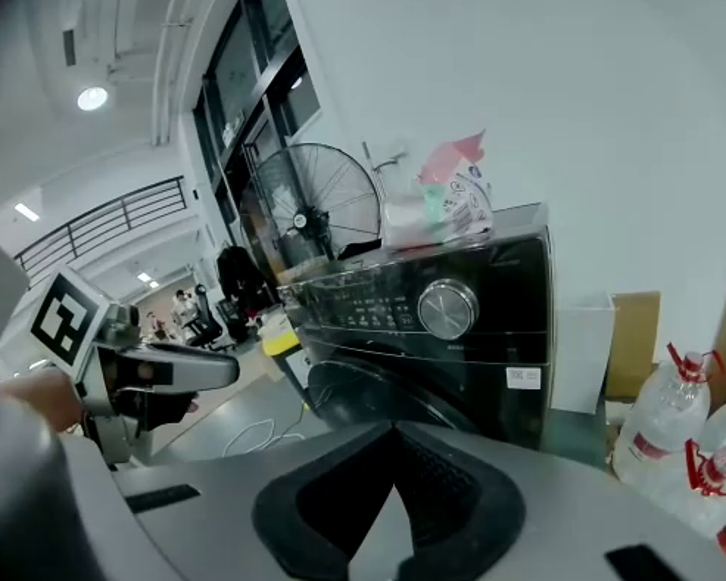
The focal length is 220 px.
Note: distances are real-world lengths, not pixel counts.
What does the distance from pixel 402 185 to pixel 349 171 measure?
35.1cm

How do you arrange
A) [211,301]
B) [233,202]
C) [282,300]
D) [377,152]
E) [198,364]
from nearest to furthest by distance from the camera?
1. [198,364]
2. [282,300]
3. [377,152]
4. [233,202]
5. [211,301]

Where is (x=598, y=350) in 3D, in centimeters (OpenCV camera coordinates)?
(78.8, 18.6, 48.1)

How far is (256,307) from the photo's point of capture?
10.005 feet

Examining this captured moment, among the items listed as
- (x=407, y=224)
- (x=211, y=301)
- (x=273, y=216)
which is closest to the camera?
(x=407, y=224)

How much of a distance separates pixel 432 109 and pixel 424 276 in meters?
0.92

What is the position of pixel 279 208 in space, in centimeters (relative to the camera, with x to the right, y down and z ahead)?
(-91.7, -88.6, 234.0)

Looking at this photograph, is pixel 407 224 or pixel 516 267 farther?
pixel 407 224

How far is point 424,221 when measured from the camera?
0.800 feet

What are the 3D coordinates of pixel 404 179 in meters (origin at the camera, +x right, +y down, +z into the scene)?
(0.180, -0.524, 0.979)

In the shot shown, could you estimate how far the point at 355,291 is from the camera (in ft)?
1.06

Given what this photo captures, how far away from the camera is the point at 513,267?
0.17 metres

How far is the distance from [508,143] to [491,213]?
65.4 cm

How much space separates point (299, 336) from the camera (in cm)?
59.1

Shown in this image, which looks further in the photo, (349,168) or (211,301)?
(211,301)

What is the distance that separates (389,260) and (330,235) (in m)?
1.01

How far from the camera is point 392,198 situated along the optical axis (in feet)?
0.91

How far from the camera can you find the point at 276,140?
1.91 m

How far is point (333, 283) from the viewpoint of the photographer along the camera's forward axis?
357mm

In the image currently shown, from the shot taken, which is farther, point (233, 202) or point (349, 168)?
point (233, 202)

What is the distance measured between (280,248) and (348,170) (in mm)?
1711

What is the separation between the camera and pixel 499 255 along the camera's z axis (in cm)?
17.8

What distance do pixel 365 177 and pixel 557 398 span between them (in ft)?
4.47
